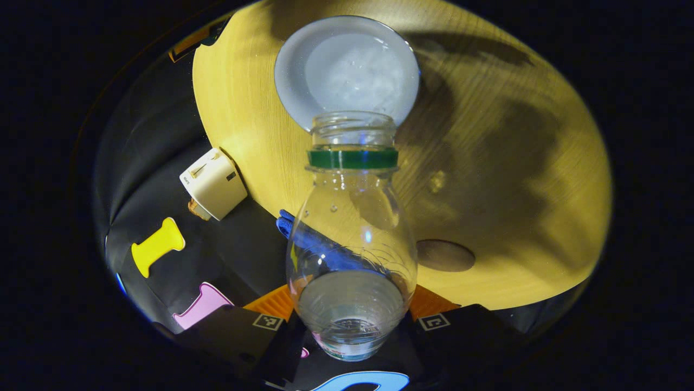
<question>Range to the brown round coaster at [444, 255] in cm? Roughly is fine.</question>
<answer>17 centimeters</answer>
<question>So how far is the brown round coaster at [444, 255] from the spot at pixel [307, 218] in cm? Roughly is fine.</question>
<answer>18 centimeters</answer>
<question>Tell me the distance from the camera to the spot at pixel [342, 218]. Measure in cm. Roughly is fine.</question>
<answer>7 centimeters</answer>
